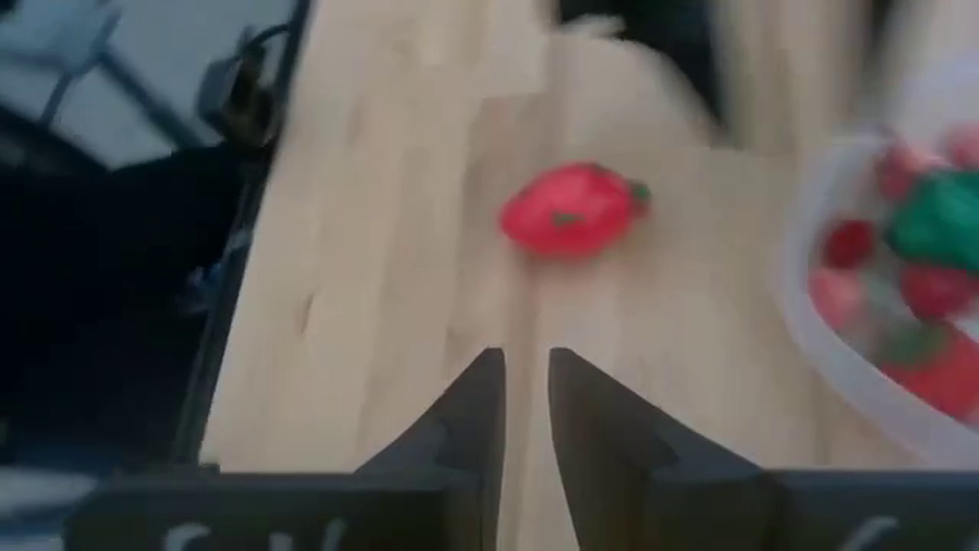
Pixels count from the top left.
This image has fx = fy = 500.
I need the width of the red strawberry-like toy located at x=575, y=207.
60 mm
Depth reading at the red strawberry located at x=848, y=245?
227 mm
